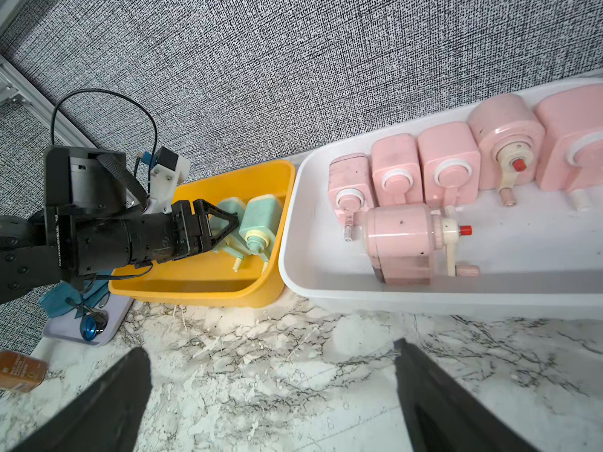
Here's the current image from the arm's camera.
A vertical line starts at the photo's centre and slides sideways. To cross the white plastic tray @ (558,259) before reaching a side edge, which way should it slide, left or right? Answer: right
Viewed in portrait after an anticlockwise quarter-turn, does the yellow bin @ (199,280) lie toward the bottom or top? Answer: bottom
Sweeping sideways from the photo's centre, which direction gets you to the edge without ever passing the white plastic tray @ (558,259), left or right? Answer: left
